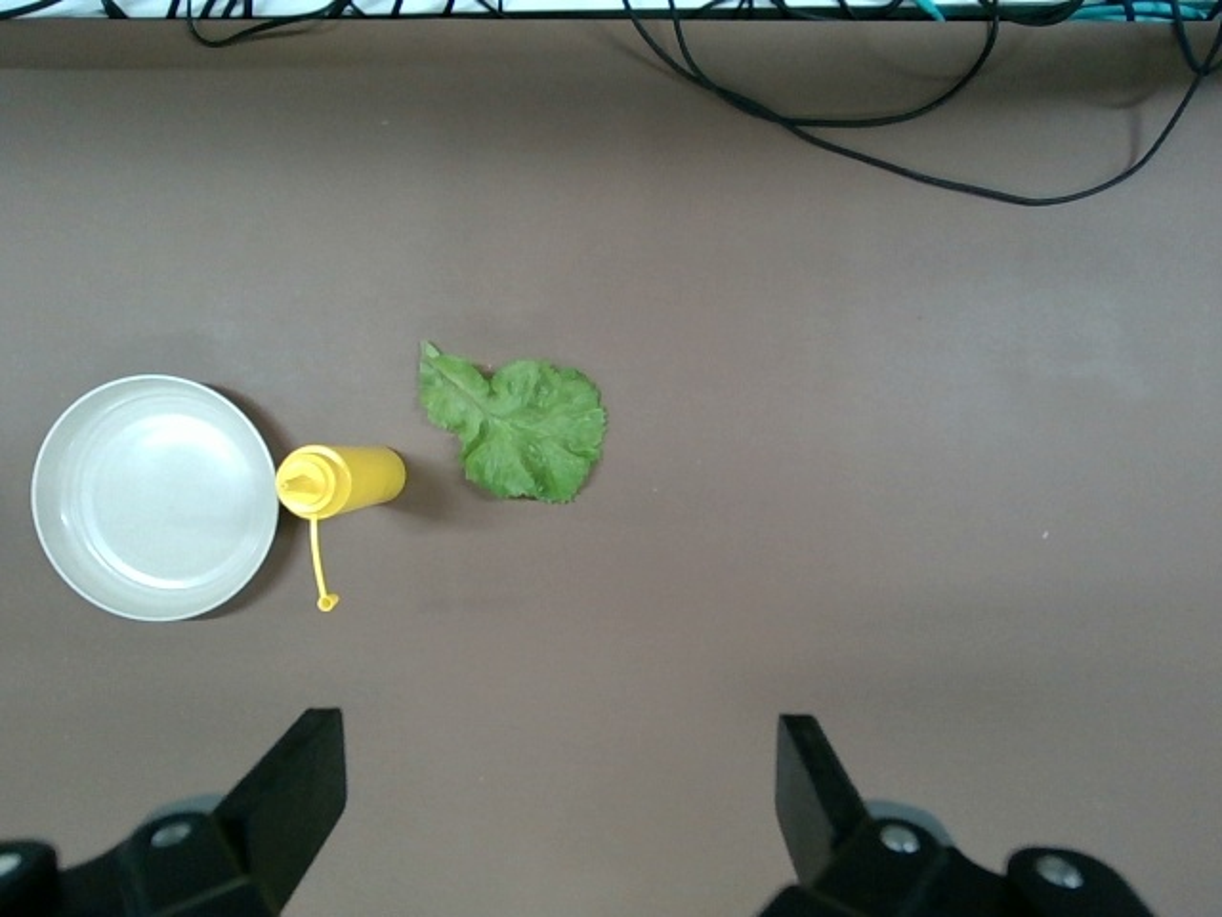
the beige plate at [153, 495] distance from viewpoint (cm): 60.5
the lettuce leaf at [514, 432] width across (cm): 14.4
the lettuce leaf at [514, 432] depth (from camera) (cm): 59.8
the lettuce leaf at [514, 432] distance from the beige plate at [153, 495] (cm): 30.4
